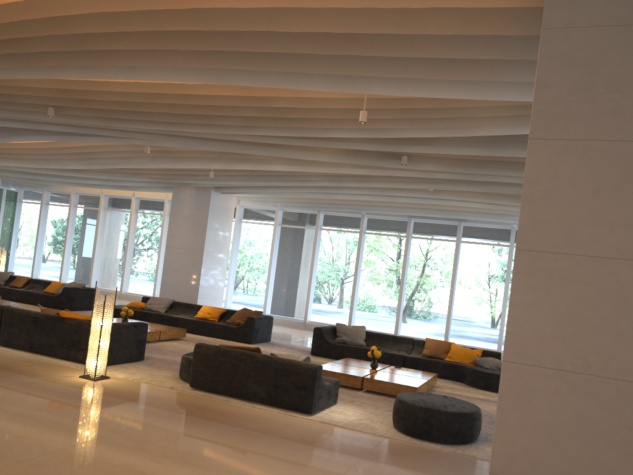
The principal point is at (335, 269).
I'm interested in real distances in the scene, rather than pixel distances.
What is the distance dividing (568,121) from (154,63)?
446cm

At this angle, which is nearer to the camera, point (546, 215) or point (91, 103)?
point (546, 215)

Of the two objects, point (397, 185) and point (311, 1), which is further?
point (397, 185)

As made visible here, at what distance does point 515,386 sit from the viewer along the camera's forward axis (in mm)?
3019

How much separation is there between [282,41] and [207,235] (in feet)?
32.8

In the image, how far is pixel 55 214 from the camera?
66.0 feet

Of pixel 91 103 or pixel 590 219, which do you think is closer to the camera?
pixel 590 219

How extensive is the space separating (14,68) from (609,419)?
23.7 feet

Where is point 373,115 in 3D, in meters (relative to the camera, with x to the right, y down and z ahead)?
(0.48, -1.95, 6.97)

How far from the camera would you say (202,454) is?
456cm

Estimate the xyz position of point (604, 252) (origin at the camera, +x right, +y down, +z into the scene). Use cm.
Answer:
(142, -9, 290)

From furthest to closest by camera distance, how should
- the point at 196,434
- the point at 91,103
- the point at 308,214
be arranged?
the point at 308,214 > the point at 91,103 > the point at 196,434

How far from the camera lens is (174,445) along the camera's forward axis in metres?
4.70

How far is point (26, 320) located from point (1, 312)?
0.53 meters

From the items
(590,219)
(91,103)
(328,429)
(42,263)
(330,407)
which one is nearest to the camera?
(590,219)

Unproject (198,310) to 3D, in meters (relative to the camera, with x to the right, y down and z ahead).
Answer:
(-3.18, 0.96, 12.68)

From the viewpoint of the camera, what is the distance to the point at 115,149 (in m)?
11.9

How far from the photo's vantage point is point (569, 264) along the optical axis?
296 centimetres

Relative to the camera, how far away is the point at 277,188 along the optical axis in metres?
13.3

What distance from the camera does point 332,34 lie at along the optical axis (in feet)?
16.8

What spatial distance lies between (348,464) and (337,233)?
11.7 m

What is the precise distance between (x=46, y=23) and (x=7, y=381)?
3.90 metres

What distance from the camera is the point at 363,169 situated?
9826 mm
